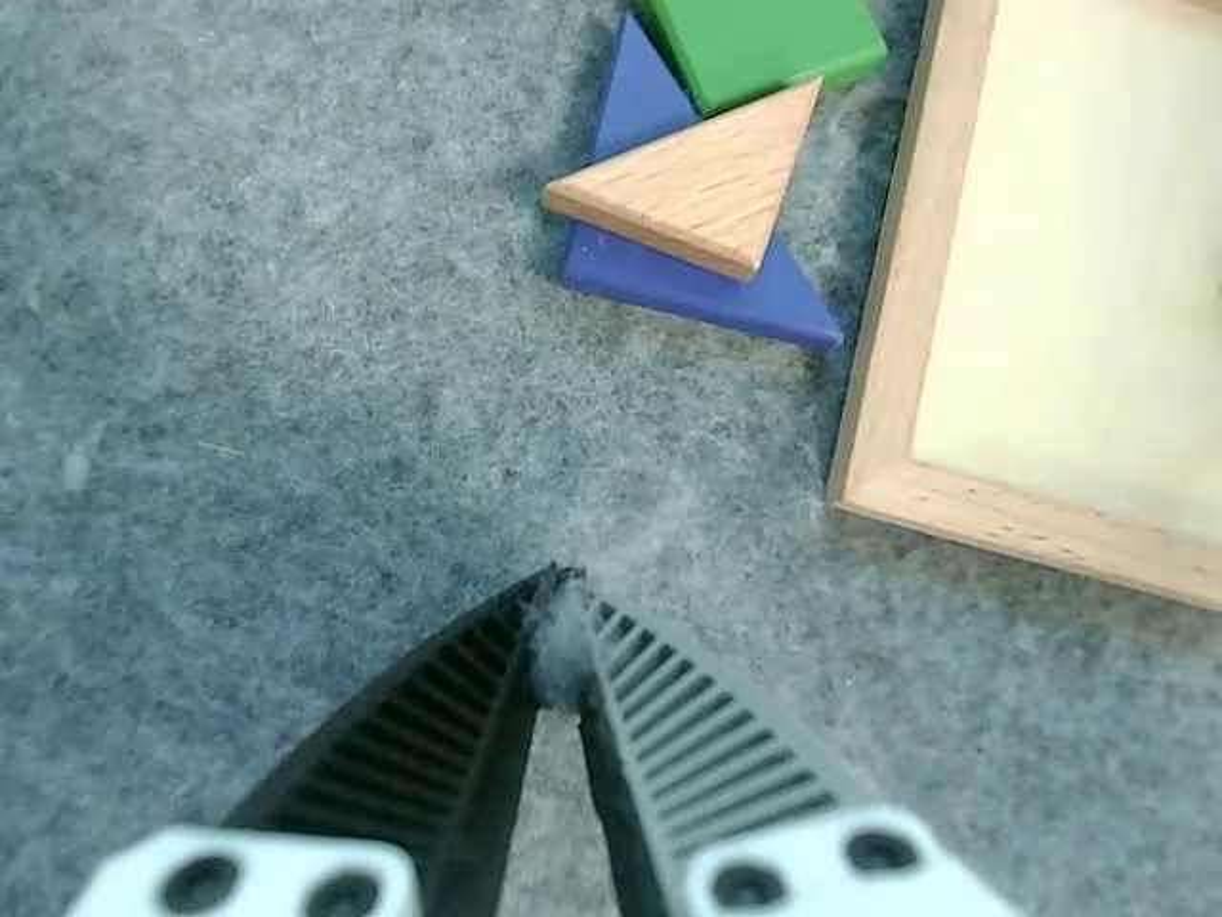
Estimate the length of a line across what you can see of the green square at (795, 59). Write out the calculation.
True size ≈ 3.8 cm
Edge pixels: (665, 59), (884, 59)
Size in the image = 884 − 665 = 219 px
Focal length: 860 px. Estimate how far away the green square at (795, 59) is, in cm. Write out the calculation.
Distance = focal length × true size / size in the image = 860 × 3.8 / 219 = 14.9 cm
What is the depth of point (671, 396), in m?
0.145
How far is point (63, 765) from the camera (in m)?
0.129
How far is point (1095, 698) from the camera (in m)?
0.144
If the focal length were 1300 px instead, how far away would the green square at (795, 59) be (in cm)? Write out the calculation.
Distance = focal length × true size / size in the image = 1300 × 3.8 / 219 = 22.6 cm
